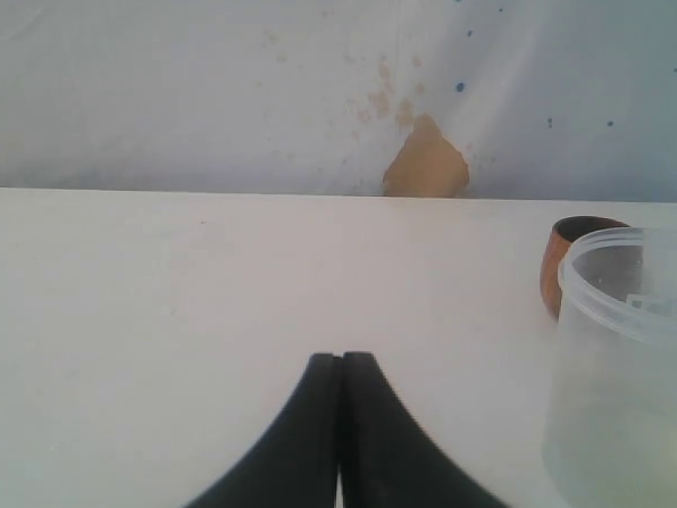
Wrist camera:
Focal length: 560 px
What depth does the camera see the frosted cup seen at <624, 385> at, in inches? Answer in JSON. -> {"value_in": 10.1}
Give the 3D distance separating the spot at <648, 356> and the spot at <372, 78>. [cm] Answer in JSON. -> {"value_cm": 53.6}
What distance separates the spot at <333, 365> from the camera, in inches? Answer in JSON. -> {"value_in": 4.3}
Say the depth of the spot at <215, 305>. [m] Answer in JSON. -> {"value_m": 0.501}
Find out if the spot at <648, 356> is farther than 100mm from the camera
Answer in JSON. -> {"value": true}
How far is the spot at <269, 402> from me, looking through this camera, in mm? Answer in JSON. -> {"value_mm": 387}
